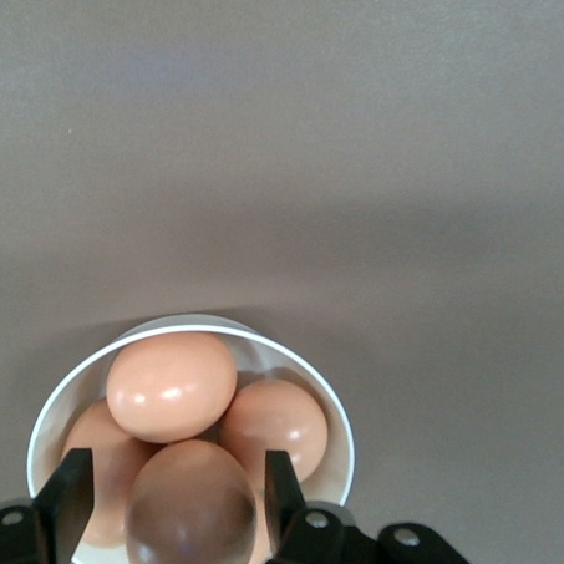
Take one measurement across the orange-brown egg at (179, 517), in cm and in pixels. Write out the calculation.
Real size ≈ 3.8 cm
Opposite edges: (127, 517), (254, 517)
Size in pixels = 254 - 127 = 127 px
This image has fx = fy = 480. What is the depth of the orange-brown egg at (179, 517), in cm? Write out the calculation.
Depth = focal length × real size / size in pixels = 480 × 3.8 / 127 = 14.4 cm
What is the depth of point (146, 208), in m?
0.187
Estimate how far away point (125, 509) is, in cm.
16.6
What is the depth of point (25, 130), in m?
0.176
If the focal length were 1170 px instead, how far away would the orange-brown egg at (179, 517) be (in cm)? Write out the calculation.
Depth = focal length × real size / size in pixels = 1170 × 3.8 / 127 = 35.0 cm
